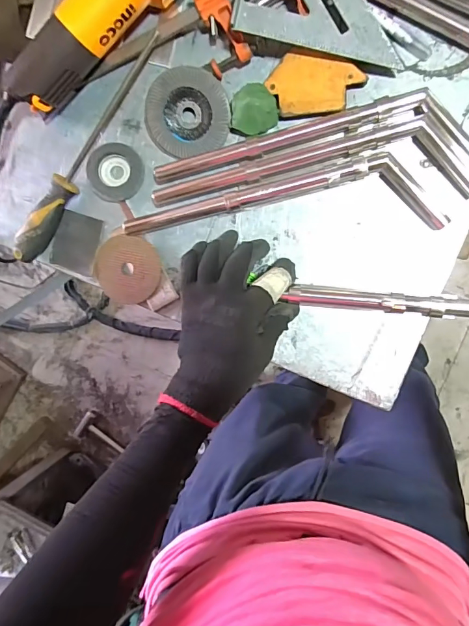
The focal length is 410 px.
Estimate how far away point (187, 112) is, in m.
0.447
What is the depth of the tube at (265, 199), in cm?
44.4
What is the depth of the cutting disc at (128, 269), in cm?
48.6
